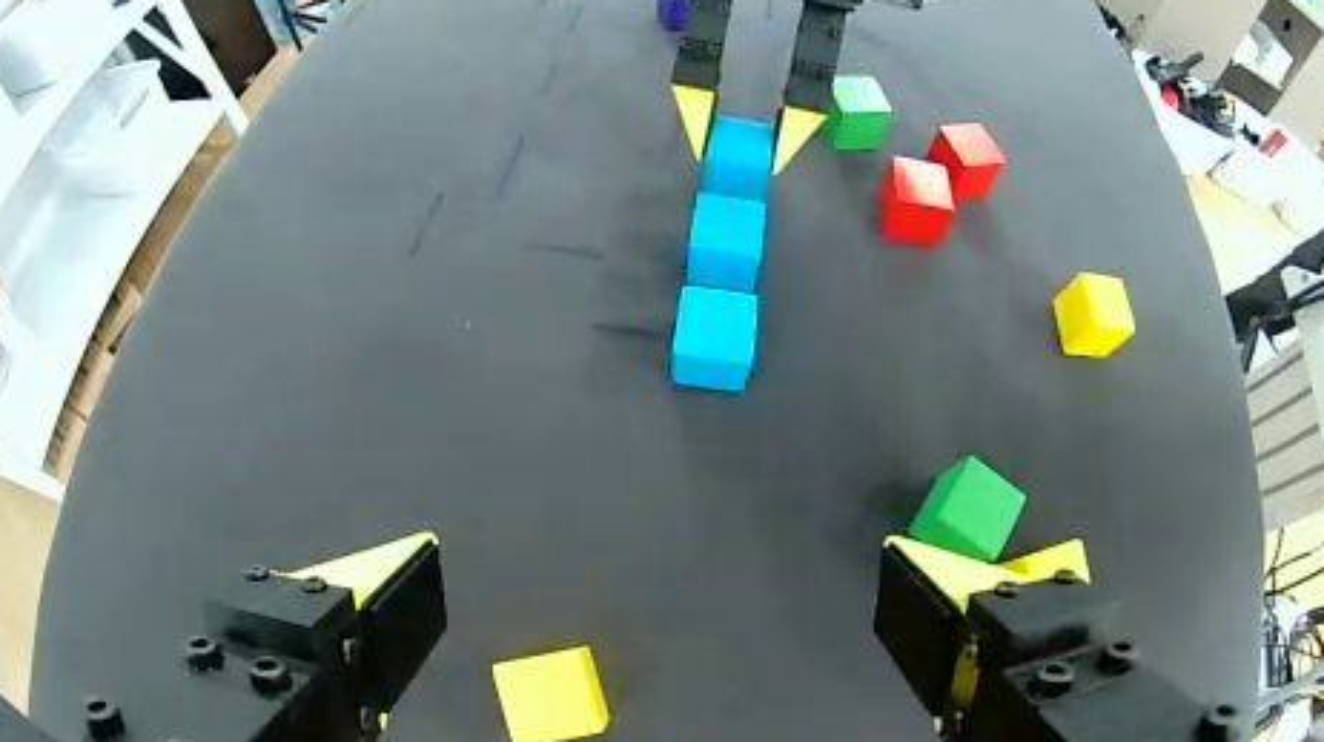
### Find the depth of the green cube @ 864,110. Use m. Just the number.
0.289

### Looking at this photo, is the yellow cube @ 551,697 or the blue cube @ 717,325 farther from where the picture was taken?
blue cube

### To grasp the blue cube @ 717,325, what opening width is needed, in m? Just the number.
0.031

